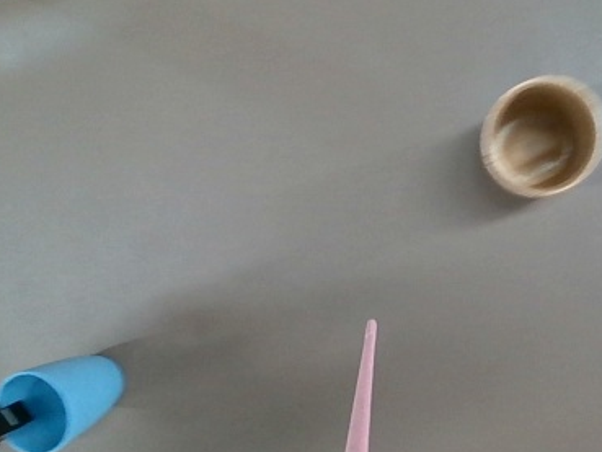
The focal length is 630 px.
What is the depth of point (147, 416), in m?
0.663
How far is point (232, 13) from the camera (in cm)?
58.7
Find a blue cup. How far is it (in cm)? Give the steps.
Position in the image: (66, 395)
Opposite edges: (51, 362), (74, 438)
Span in the image = √((74 - 51)² + (438 - 362)²) = 79 px
True span ≈ 7.2 cm
Depth = focal length × true span / span in the image = 630 × 7.2 / 79 = 57.4 cm
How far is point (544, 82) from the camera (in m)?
0.445
